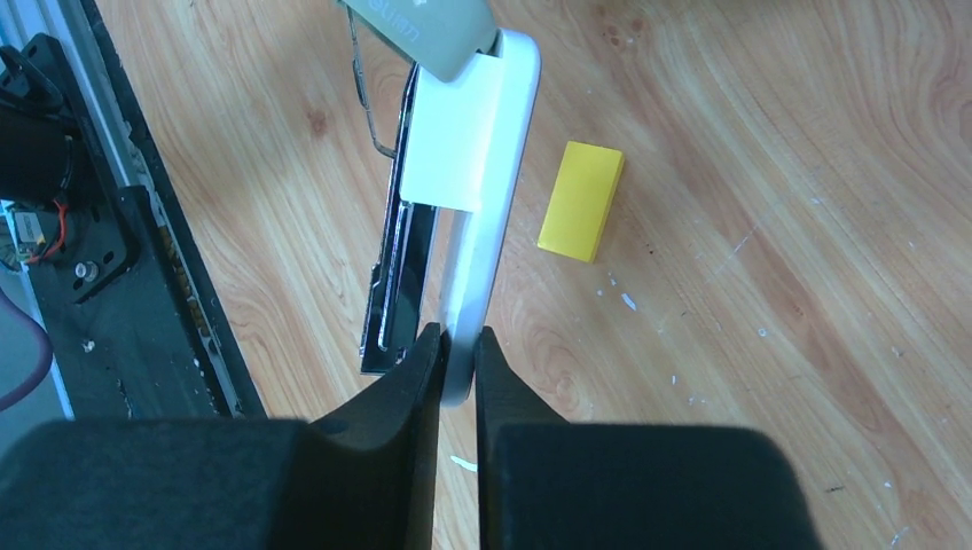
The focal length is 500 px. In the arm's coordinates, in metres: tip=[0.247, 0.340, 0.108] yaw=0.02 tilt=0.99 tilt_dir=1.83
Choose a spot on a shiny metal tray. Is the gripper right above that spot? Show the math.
Shiny metal tray: pixel (393, 292)
Going straight down, the gripper lands at: (534, 327)
Gap right in the picture ≈ -0.011 m
Gap up in the picture ≈ 0.013 m
Picture right, in the arm's axes = (cos(yaw), sin(yaw)) = (cos(0.02), sin(0.02)) = (1.000, 0.020)
Picture up, in the arm's axes = (-sin(yaw), cos(yaw)) = (-0.020, 1.000)
Move = gap right × picture right + gap up × picture up = -0.011 × (1.000, 0.020) + 0.013 × (-0.020, 1.000) = (-0.011, 0.013) m
Goal = tip + move = (0.247, 0.340) + (-0.011, 0.013) = (0.236, 0.353) m
Length of the move = √((-0.011)² + 0.013²) = 0.017 m
Lined up (within 0.02 m)? 0.017 < 0.02, so yes
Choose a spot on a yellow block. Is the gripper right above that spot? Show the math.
Yellow block: pixel (581, 201)
Going straight down, the gripper lands at: (534, 327)
Gap right in the picture ≈ 0.025 m
Gap up in the picture ≈ 0.057 m
Picture right, in the arm's axes = (cos(yaw), sin(yaw)) = (cos(0.02), sin(0.02)) = (1.000, 0.020)
Picture up, in the arm's axes = (-sin(yaw), cos(yaw)) = (-0.020, 1.000)
Move = gap right × picture right + gap up × picture up = 0.025 × (1.000, 0.020) + 0.057 × (-0.020, 1.000) = (0.024, 0.058) m
Goal = tip + move = (0.247, 0.340) + (0.024, 0.058) = (0.271, 0.398) m
Length of the move = √(0.024² + 0.058²) = 0.063 m
Lined up (within 0.02 m)? 0.063 ≥ 0.02, so no
